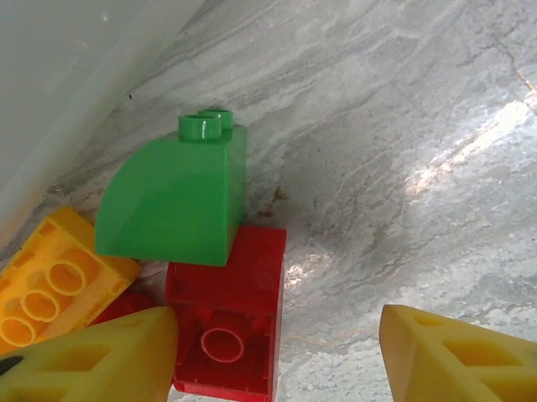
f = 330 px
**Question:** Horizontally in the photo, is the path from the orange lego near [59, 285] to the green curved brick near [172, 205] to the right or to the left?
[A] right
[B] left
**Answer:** [A]

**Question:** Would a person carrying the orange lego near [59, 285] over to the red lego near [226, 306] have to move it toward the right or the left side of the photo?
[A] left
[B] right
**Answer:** [B]

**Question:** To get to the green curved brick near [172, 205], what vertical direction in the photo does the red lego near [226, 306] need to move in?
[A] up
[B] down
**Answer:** [A]

